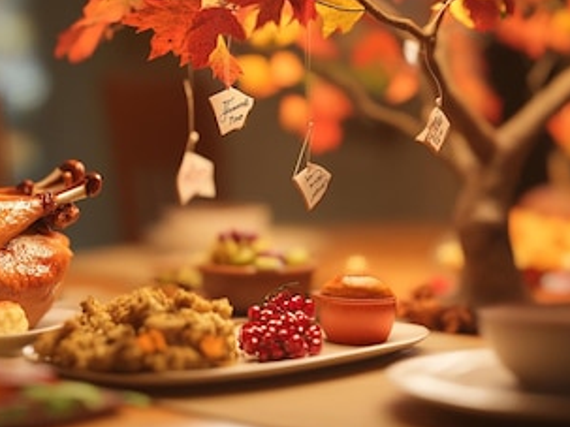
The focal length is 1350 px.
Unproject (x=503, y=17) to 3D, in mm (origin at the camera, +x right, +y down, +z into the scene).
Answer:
(217, -195, 1352)

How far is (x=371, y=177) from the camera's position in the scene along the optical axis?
5.12 meters

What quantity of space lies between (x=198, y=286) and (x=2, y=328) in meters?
0.47

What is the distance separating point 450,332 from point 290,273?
197mm

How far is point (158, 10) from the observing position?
4.02 ft

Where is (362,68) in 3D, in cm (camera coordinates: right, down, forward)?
(12, -22, 205)

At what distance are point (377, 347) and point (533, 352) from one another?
254 millimetres

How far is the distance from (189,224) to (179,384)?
1.01 metres

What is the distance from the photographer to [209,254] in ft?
5.18

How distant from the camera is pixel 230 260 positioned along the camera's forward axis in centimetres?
154

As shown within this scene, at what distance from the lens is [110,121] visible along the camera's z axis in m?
2.87

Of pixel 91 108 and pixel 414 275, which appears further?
pixel 91 108

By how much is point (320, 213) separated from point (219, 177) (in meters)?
2.09

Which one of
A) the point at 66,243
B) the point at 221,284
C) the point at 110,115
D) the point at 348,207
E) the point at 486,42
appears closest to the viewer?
the point at 66,243

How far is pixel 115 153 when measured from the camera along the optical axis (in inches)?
113

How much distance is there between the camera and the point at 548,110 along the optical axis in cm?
160

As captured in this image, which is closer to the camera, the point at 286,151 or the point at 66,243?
the point at 66,243

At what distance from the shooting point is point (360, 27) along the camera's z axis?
3676 millimetres

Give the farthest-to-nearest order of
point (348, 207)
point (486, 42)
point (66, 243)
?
point (348, 207) > point (486, 42) > point (66, 243)

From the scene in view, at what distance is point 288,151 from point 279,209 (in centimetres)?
23

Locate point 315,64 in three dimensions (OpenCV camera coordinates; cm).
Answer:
(4, -20, 182)

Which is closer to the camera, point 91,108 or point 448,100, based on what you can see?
point 448,100

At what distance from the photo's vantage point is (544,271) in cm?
176
